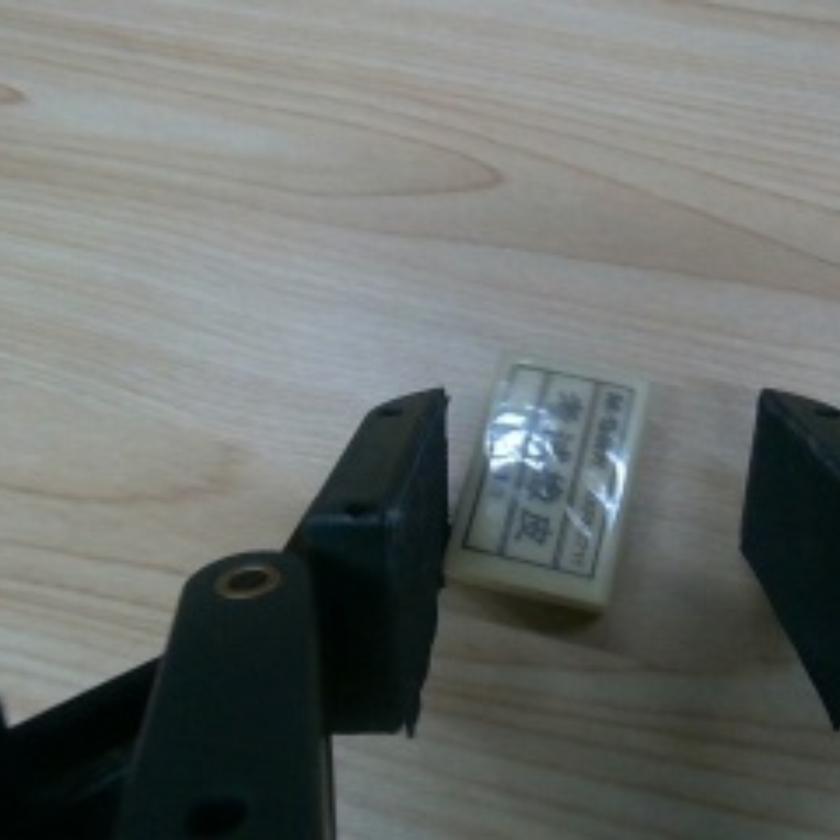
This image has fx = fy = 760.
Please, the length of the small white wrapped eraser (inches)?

1.2 inches.

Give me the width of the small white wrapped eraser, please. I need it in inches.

0.8 inches.

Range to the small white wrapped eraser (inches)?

4.0 inches.

